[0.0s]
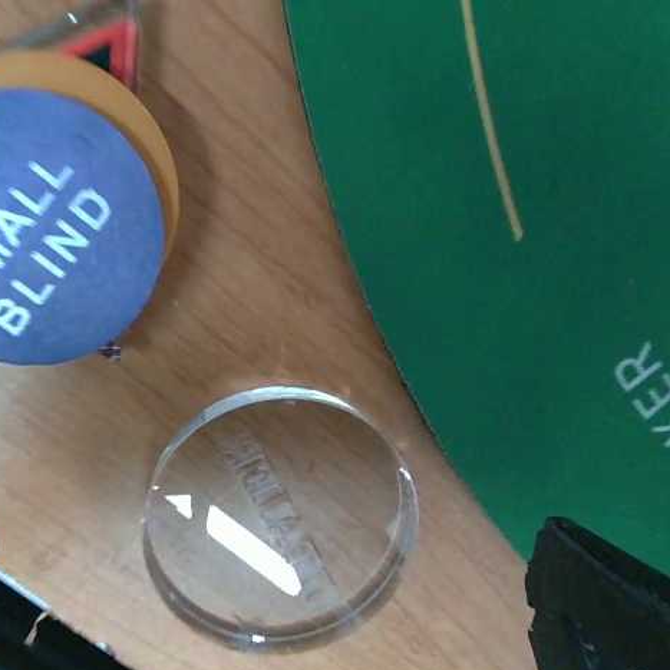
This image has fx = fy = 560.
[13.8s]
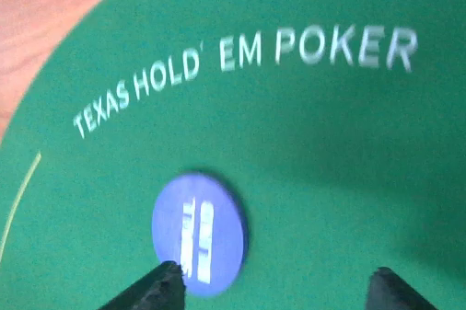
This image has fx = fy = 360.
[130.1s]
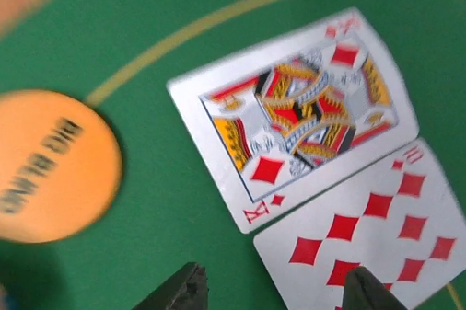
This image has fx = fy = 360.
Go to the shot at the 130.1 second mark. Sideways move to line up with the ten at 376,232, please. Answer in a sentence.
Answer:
The left-right offset of the ten at 376,232 with respect to the end effector is 0.039 m to the right.
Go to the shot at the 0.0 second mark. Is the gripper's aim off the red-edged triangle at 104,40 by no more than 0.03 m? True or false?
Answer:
false
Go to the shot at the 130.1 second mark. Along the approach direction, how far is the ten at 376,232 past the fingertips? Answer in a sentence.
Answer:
The gripper's remaining advance to be level with the ten at 376,232 is 0.045 m.
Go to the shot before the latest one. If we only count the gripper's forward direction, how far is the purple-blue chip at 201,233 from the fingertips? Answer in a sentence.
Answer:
The axial distance from the jaws to the purple-blue chip at 201,233 is 0.039 m.
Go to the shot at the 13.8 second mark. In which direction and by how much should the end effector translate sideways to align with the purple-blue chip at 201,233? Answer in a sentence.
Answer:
Centering the tool tip on the purple-blue chip at 201,233 calls for a sideways translation of 0.030 m to the left.
